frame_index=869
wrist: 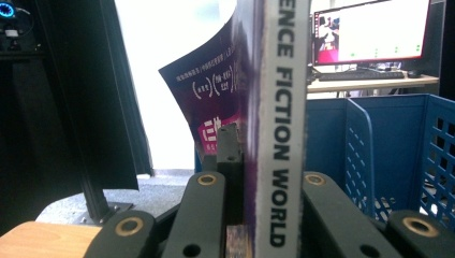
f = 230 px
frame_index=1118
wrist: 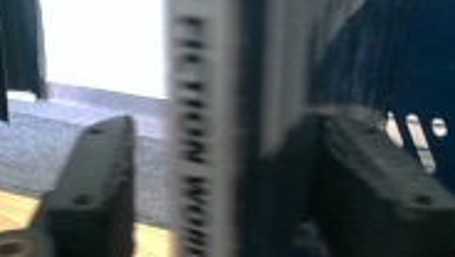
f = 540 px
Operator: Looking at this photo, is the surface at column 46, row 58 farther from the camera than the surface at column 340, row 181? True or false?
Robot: true
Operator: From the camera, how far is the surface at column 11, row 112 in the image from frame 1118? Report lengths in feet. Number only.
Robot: 6.1
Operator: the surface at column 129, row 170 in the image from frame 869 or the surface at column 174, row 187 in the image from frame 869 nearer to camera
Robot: surface at column 129, row 170 in the image from frame 869
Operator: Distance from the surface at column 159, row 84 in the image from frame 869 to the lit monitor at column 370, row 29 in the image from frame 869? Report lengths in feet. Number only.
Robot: 5.0
